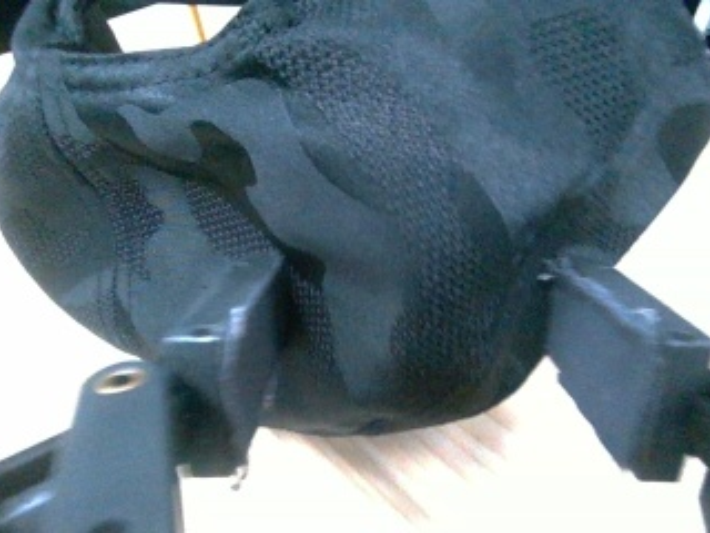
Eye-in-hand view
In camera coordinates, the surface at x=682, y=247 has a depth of 260 millimetres.
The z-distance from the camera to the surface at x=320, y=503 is 182 millimetres.
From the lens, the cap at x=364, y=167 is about 81 millimetres away.
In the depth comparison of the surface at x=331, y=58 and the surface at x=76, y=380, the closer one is the surface at x=331, y=58.
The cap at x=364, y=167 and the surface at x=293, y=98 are 17 millimetres apart.
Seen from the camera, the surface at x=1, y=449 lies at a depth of 205 millimetres.
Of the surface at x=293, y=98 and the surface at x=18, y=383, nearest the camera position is the surface at x=293, y=98.
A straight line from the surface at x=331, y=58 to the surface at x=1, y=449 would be 221 millimetres long.
